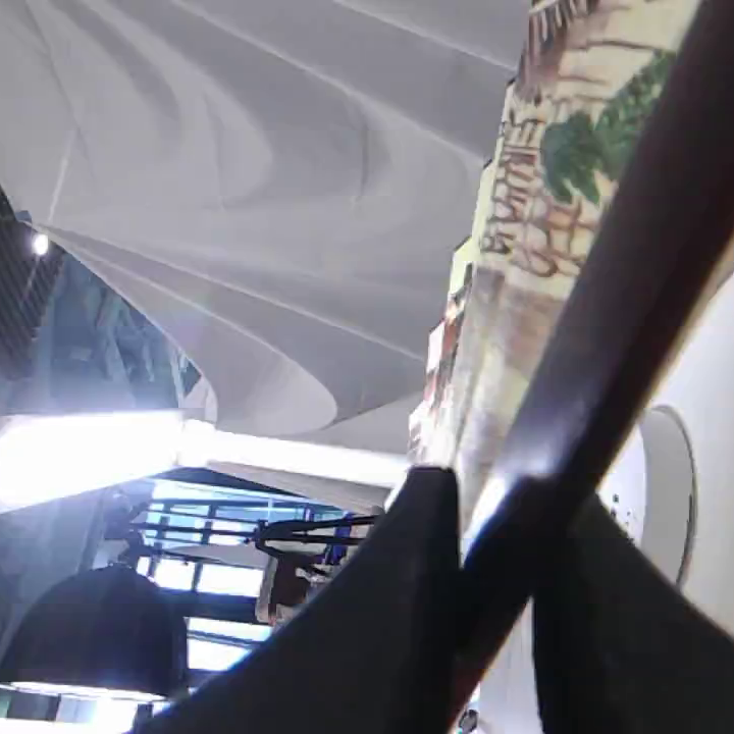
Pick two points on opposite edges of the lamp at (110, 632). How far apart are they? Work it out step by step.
True size ≈ 67.8 cm
Edge pixels: (19, 624), (186, 639)
Size in the image = √((186 - 19)² + (639 - 624)²) = 168 px
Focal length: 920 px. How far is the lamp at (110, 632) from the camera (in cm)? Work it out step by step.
Depth = focal length · true size / size in the image = 920 · 67.8 / 168 = 371.3 cm
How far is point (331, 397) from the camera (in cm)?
273.0
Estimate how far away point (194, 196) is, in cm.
192.9
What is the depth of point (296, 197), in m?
1.885
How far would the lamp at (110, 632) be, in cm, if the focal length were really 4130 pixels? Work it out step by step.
Depth = focal length · true size / size in the image = 4130 · 67.8 / 168 = 1666.8 cm
